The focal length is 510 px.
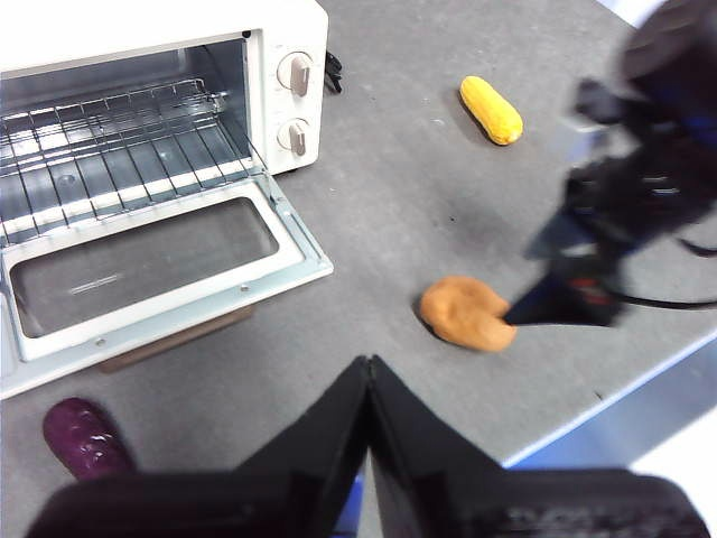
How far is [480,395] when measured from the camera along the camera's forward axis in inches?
19.01

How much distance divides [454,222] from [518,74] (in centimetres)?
34.7

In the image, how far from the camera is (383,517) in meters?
0.11

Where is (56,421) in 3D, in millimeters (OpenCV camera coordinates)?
(-232, 114, 382)

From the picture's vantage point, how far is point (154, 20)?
1.319 ft

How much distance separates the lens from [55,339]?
409 millimetres

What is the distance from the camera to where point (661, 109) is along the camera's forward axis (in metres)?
0.27

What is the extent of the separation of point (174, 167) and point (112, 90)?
133 mm

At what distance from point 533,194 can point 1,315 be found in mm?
575

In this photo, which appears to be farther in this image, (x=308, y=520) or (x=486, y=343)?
(x=486, y=343)

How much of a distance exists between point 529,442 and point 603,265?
0.638ft

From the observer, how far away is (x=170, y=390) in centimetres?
44.5

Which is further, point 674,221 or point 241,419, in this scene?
point 241,419

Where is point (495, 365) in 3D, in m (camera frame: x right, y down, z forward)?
(0.127, 0.095, 0.504)

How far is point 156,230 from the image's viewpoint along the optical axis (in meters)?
0.54

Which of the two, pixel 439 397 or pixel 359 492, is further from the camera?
pixel 439 397

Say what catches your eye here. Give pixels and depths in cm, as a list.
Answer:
- cream-white oven (281, 27): 43.6 cm
- orange-brown potato (465, 315): 46.9 cm
- purple vegetable (84, 438): 37.7 cm

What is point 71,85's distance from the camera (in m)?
0.57
